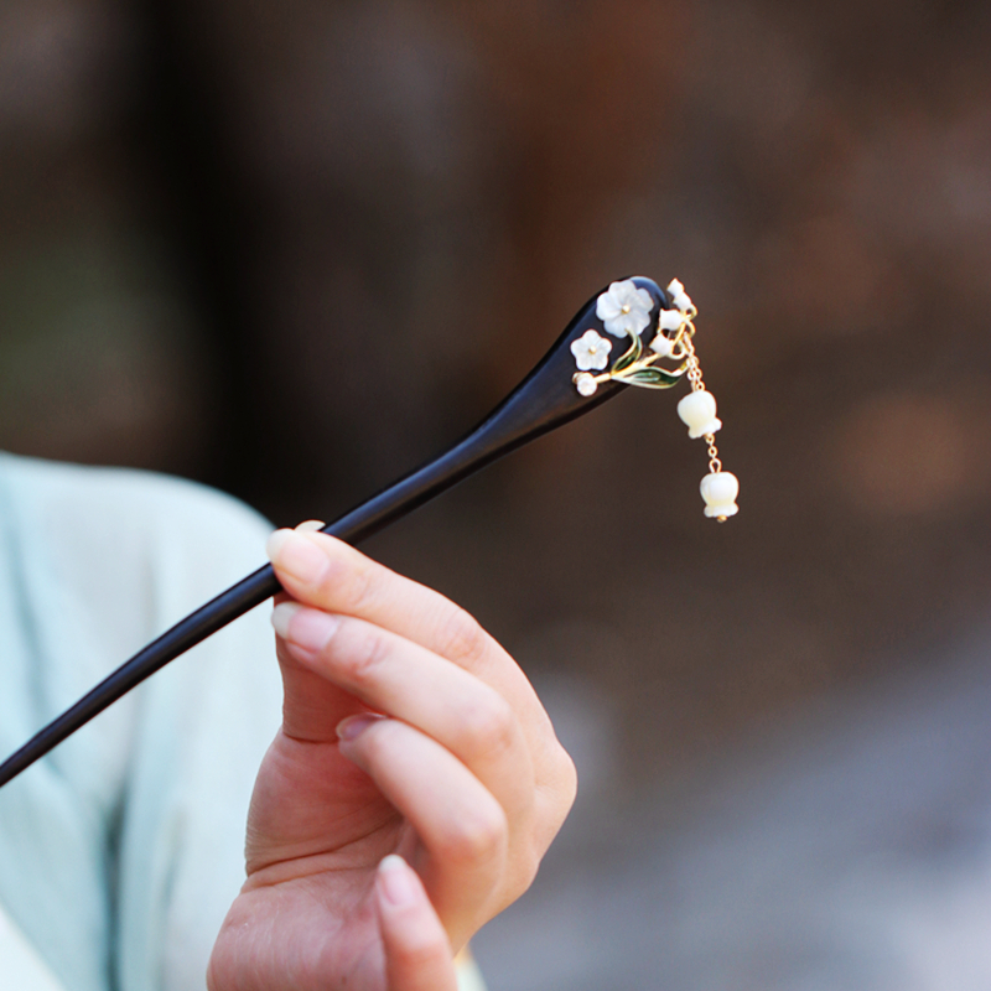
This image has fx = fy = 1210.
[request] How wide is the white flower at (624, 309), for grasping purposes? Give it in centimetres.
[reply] It's about 1.2 cm across.
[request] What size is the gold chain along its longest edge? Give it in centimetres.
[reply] About 3.4 cm, I think.
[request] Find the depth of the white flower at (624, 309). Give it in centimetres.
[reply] It's about 26.5 cm away.
